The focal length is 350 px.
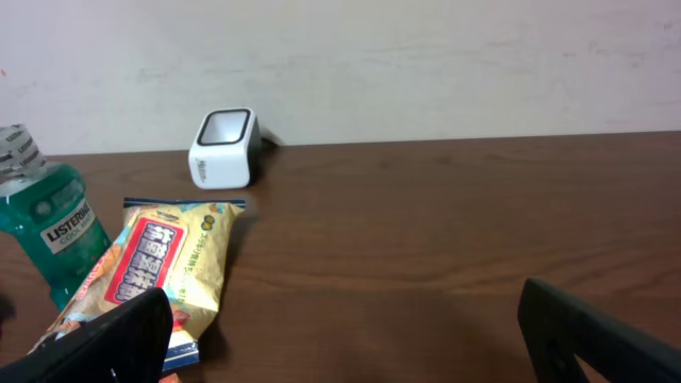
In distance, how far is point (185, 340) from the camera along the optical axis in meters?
0.243

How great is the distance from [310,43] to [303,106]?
10.3cm

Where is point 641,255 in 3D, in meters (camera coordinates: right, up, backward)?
(0.291, -0.063, -0.327)

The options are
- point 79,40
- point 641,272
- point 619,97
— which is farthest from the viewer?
point 79,40

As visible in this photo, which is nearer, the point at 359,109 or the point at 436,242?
the point at 436,242

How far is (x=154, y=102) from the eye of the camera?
61.2 centimetres

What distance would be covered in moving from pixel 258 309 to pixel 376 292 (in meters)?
0.109

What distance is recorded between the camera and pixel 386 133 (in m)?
0.596

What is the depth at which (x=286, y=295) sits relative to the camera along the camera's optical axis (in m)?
0.326

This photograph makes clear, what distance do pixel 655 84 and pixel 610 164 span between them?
0.160 m

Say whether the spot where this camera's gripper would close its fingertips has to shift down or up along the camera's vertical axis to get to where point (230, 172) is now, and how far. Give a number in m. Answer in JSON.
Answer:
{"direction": "up", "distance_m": 0.059}

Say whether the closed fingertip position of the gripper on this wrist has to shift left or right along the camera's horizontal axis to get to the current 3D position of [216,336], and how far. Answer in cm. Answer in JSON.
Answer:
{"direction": "left", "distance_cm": 10.3}

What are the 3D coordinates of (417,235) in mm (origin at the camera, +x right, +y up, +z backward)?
(89, -51, -385)

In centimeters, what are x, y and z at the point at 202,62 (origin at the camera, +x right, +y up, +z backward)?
(-22.2, 21.1, -56.7)

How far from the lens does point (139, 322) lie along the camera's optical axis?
81 mm

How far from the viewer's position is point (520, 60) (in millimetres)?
515

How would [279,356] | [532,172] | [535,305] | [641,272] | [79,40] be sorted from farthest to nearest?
[79,40] > [532,172] > [641,272] > [279,356] > [535,305]

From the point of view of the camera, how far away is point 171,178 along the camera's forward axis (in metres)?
0.562

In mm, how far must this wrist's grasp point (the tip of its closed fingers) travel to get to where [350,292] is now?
236

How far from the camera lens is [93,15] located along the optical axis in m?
0.548

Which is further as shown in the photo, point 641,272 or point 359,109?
point 359,109

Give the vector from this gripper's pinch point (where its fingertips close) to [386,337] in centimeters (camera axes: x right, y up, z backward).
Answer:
(4.0, -8.4, -18.3)

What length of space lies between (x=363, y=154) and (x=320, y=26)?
8.21 inches

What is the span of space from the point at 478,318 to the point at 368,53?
40.8cm

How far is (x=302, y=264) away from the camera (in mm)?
360

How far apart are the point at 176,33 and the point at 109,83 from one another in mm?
167

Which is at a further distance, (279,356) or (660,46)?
(660,46)
